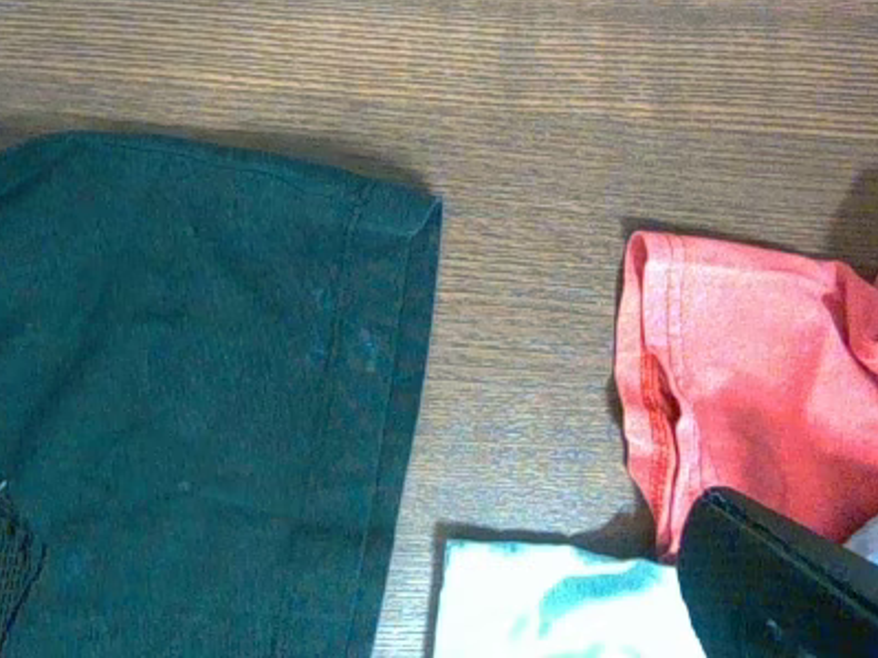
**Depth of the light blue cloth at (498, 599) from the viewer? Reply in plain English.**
I'd estimate 24.7 cm.

